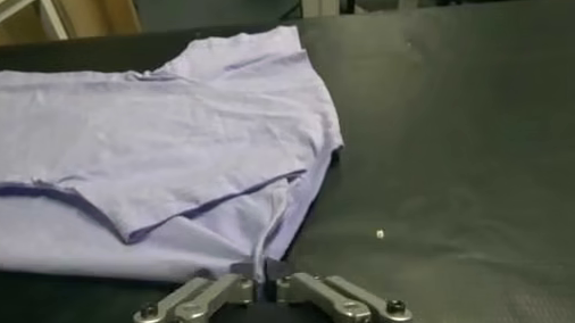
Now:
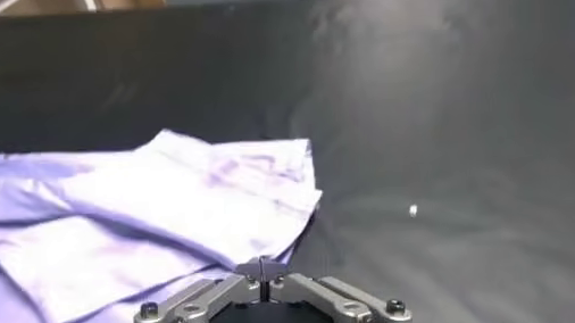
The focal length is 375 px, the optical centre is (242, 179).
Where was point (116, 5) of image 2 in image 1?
[89, 34]
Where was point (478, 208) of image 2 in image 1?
[447, 228]
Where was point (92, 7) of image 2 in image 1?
[64, 36]
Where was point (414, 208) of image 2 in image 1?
[380, 232]
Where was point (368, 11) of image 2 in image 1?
[334, 33]
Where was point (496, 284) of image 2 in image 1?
[468, 308]
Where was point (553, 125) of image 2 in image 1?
[515, 140]
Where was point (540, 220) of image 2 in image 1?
[508, 237]
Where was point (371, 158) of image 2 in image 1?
[338, 181]
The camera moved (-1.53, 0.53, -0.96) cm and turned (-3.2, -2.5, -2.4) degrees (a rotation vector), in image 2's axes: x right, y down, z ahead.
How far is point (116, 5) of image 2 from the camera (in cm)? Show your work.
Match in image 1: (89, 34)
Lens distortion: small
Without the rotation = (89, 34) rotated by (3.2, 2.5, 2.4) degrees = (111, 6)
Disparity in x = 111 − 116 = -5 px, too small to triangulate
Estimated depth ≈ 221.1 cm
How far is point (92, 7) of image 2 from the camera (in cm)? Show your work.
Match in image 1: (64, 36)
Lens distortion: small
Without the rotation = (64, 36) rotated by (3.2, 2.5, 2.4) degrees = (86, 7)
Disparity in x = 86 − 92 = -6 px, too small to triangulate
Estimated depth ≈ 125.5 cm
